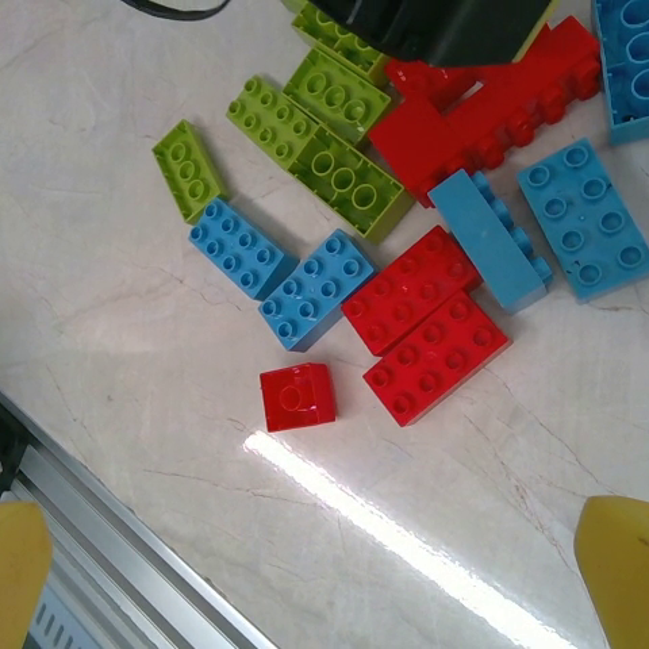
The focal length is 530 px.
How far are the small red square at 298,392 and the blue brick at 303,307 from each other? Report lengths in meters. about 0.045 m
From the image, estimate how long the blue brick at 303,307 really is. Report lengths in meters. about 0.063 m
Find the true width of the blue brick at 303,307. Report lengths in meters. about 0.034 m
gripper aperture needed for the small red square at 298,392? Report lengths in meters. about 0.037 m
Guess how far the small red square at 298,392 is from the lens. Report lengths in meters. about 0.276 m
